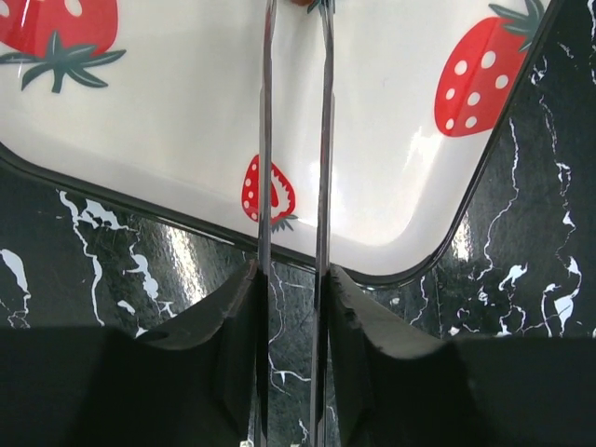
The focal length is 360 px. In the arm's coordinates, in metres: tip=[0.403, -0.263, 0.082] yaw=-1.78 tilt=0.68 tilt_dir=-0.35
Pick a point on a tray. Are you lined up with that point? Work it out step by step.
Tray: at (128, 97)
Going straight down, the gripper lands at: (283, 242)
Offset right in the picture ≈ -0.081 m
Offset up in the picture ≈ 0.076 m
Picture right, in the arm's axes = (cos(yaw), sin(yaw)) = (cos(-1.78), sin(-1.78)) = (-0.208, -0.978)
Picture up, in the arm's axes = (-sin(yaw), cos(yaw)) = (0.978, -0.208)
Move = offset right × picture right + offset up × picture up = -0.081 × (-0.208, -0.978) + 0.076 × (0.978, -0.208) = (0.091, 0.063) m
Goal = tip + move = (0.403, -0.263) + (0.091, 0.063) = (0.494, -0.200) m
Distance to move = √(0.091² + 0.063²) = 0.111 m
Lined up (within 0.02 m)? 0.111 ≥ 0.02, so no
